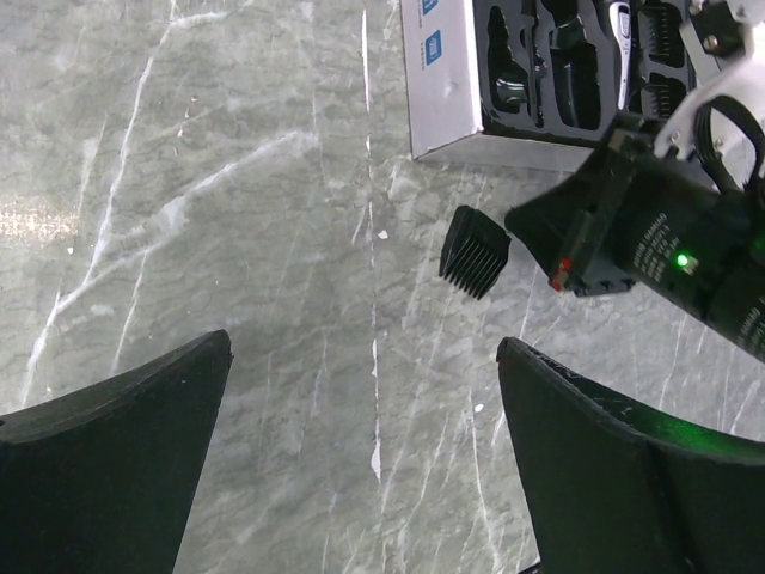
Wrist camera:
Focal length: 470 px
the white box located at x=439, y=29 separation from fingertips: 20.9cm
